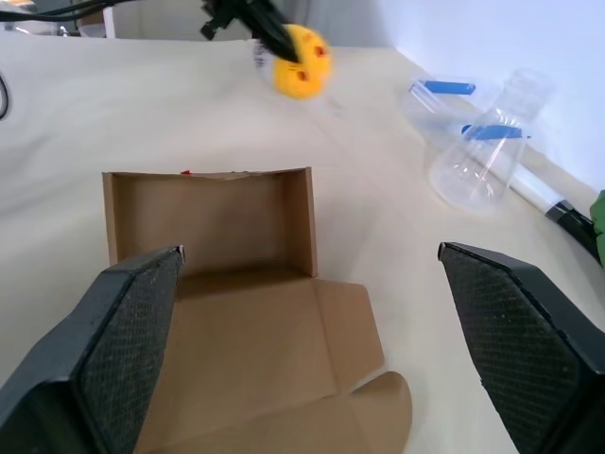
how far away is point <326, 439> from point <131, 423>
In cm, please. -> 19
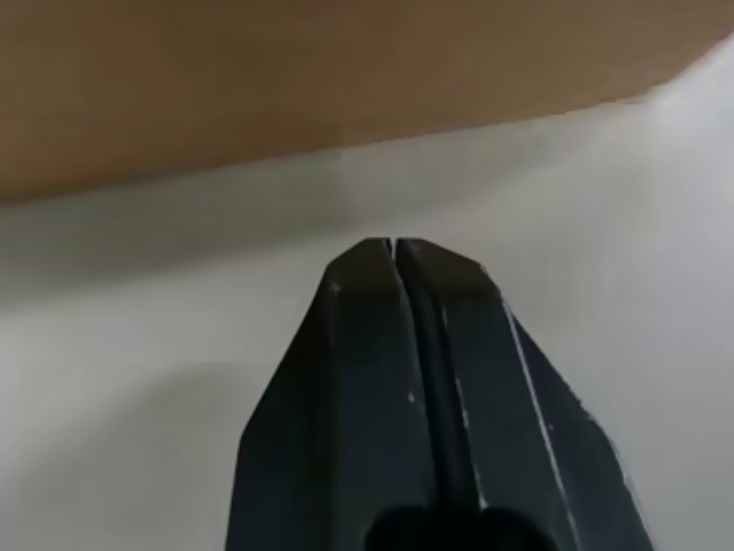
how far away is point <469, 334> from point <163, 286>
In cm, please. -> 5
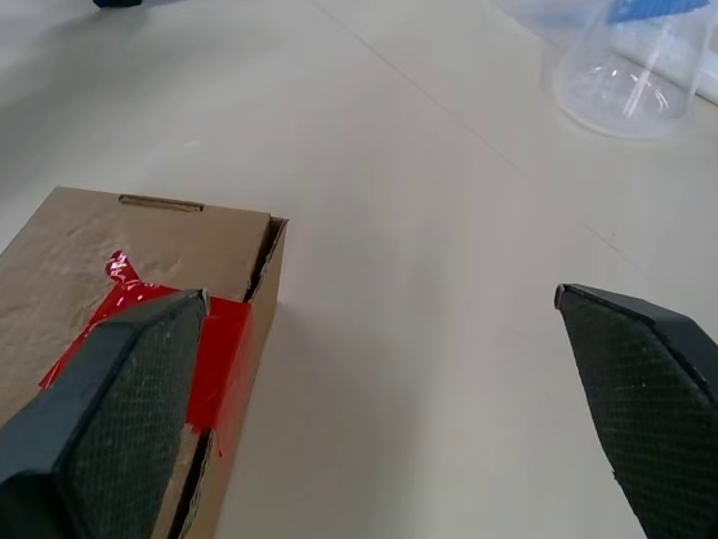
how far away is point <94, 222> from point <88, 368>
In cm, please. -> 14
